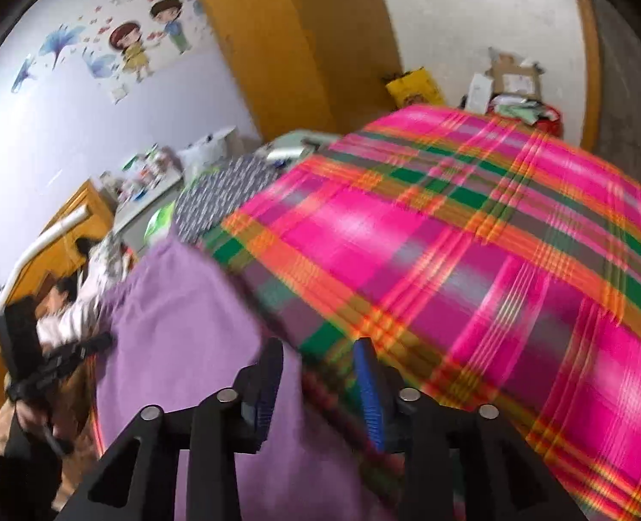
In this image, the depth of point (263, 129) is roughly 1318 millimetres.
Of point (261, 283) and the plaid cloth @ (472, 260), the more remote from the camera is point (261, 283).
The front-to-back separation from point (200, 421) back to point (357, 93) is 956 millimetres.
